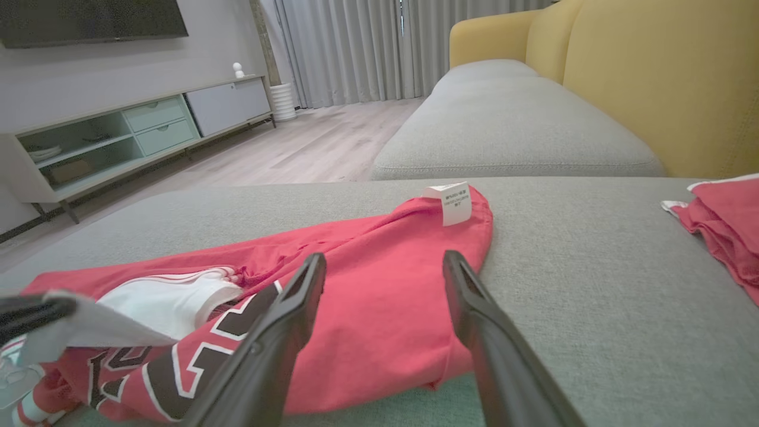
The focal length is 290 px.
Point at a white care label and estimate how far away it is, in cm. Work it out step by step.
Position in the image: (452, 193)
Edge pixels: (444, 185), (450, 225)
Apparent size = √((450 − 444)² + (225 − 185)²) = 40 px
Actual size ≈ 3.3 cm
Distance from the camera = focal length × actual size / apparent size = 290 × 3.3 / 40 = 23.9 cm
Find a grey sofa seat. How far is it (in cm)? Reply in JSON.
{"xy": [633, 315], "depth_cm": 17.6}
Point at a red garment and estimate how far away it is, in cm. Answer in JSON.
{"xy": [383, 349], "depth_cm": 14.7}
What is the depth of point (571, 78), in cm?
112.8
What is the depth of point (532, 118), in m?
0.64
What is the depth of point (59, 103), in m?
1.61
